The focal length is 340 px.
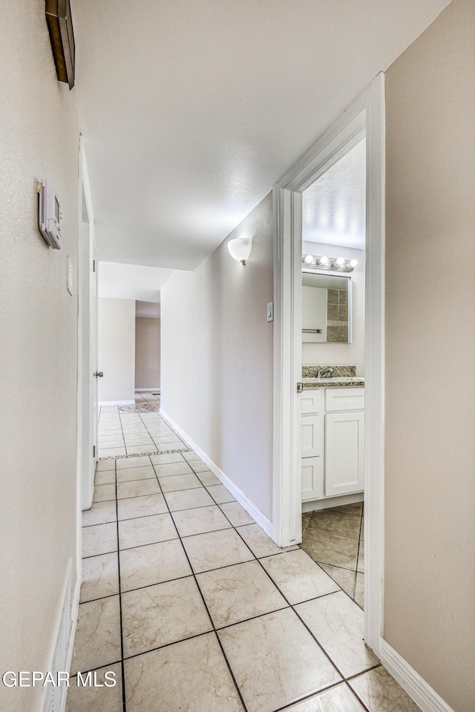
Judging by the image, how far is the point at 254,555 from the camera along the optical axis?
186cm

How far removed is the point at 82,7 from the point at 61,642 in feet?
6.10

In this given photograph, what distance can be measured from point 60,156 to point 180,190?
3.77 ft

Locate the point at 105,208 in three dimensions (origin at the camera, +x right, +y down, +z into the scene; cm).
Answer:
(-92, -103, 234)

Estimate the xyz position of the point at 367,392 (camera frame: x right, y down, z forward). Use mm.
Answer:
(489, 139, 1275)

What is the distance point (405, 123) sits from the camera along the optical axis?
3.66ft

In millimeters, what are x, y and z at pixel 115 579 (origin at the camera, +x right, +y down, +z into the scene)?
(-601, 1101, 1660)

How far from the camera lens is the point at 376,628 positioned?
1.22 m

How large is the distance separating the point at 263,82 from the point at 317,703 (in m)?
2.13

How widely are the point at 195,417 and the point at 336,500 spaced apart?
1833 mm

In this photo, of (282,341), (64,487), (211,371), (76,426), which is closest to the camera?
(64,487)

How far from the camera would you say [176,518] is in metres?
2.26

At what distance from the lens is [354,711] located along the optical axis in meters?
1.04

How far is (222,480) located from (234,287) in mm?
1626

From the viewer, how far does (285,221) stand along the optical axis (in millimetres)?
1944

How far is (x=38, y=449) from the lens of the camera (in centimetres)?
74

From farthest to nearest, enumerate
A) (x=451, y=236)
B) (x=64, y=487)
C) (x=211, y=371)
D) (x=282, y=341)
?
(x=211, y=371) → (x=282, y=341) → (x=64, y=487) → (x=451, y=236)

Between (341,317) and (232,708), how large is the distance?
9.12ft

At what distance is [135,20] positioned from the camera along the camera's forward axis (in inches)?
40.6

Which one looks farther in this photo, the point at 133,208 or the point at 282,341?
the point at 133,208

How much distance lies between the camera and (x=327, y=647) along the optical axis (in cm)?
127

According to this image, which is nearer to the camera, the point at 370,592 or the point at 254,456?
the point at 370,592

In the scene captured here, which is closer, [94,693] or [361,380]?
[94,693]
